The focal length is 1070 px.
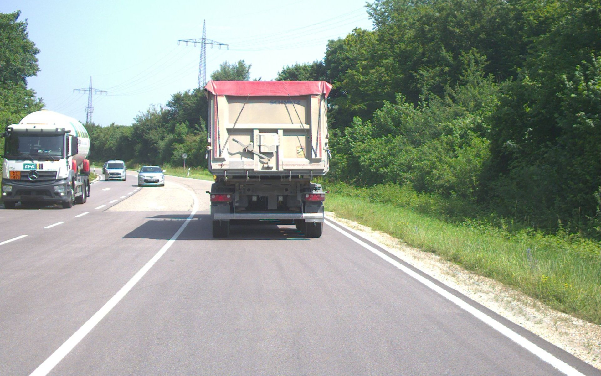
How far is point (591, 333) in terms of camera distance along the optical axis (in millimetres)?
10610

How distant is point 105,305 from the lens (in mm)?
11891

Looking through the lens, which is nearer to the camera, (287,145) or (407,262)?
(407,262)

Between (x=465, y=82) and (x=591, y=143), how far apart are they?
3523 cm

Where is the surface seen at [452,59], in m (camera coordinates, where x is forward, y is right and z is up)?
(62.95, 9.02, 7.29)

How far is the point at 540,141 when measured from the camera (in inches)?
1338

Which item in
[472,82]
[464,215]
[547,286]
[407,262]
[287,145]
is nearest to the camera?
[547,286]

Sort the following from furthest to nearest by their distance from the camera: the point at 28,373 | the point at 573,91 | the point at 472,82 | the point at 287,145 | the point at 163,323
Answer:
the point at 472,82
the point at 573,91
the point at 287,145
the point at 163,323
the point at 28,373

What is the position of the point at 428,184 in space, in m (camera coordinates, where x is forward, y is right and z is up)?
(43.91, 5.33, -0.01)

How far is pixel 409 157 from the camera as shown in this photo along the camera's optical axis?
49586 mm

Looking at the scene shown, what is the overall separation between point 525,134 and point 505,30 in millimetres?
28534

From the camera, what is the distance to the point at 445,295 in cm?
1295

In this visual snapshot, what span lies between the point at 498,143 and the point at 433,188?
391 cm

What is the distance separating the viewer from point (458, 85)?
2052 inches

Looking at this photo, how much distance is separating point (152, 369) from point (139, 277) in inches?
267

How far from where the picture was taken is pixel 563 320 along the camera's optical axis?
1149cm

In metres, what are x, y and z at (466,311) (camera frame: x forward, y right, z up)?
(11.54, 1.80, -1.36)

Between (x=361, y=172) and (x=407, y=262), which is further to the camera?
(x=361, y=172)

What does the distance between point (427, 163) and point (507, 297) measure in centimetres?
2815

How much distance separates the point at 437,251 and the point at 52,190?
2173cm

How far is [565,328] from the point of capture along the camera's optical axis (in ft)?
35.7

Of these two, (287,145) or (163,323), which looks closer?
(163,323)

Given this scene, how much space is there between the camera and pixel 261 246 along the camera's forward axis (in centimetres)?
2099
